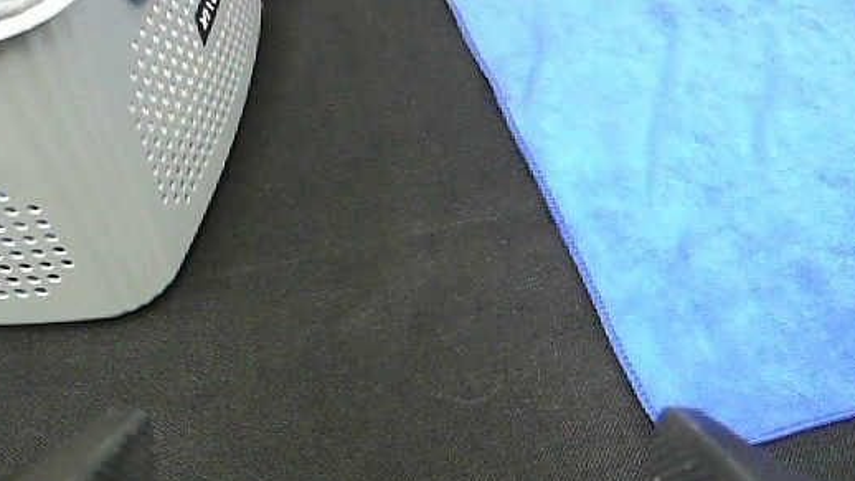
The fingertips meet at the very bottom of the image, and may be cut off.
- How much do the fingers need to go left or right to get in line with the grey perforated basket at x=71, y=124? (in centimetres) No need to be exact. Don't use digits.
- Fourteen centimetres left.
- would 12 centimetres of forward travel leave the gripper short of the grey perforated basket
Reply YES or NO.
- YES.
